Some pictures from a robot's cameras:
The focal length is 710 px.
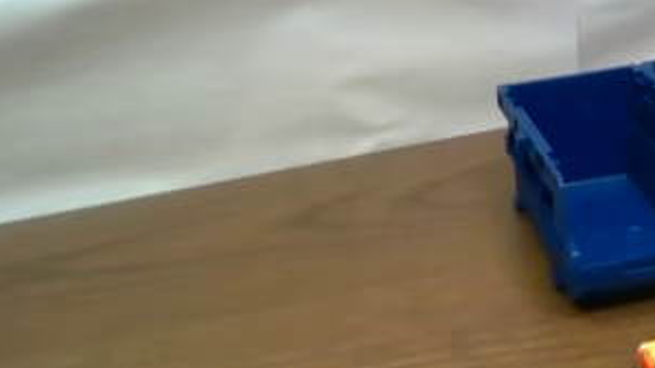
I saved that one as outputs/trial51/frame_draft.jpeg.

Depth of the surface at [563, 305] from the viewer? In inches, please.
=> About 14.9 inches.
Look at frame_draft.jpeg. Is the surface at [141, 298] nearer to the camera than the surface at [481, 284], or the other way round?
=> The surface at [481, 284].
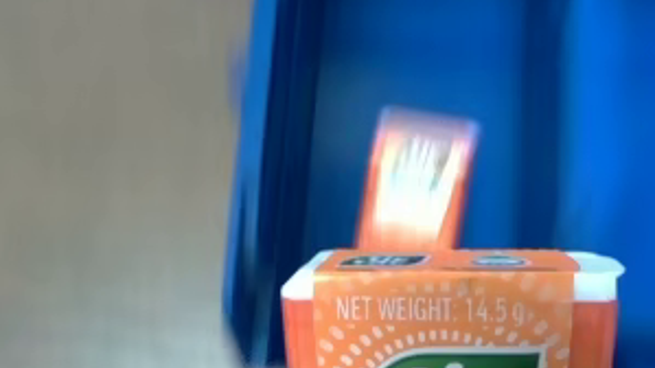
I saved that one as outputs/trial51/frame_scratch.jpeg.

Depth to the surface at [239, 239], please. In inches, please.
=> About 7.4 inches.
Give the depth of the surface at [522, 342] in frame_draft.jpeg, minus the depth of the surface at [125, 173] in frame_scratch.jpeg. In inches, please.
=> 3.0 inches.
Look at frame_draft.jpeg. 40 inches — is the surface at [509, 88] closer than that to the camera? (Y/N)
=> Y.
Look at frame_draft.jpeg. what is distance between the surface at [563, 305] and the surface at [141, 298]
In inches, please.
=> About 10.8 inches.
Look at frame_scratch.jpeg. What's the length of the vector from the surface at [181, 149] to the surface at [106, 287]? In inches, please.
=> About 2.3 inches.
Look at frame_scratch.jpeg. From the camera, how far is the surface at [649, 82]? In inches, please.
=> About 10.6 inches.
